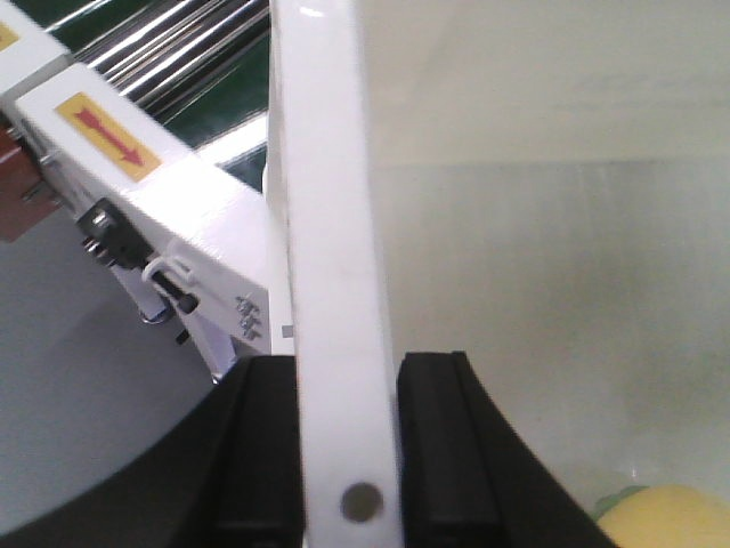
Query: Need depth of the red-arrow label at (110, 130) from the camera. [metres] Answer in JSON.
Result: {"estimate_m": 0.46}
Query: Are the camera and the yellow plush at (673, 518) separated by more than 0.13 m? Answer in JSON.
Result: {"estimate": true}
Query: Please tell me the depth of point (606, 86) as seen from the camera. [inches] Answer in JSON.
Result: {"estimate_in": 11}
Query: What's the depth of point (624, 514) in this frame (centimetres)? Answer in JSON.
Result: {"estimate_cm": 27}
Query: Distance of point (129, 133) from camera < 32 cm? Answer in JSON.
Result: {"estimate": false}
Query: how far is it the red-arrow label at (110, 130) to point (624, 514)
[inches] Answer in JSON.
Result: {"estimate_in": 17}
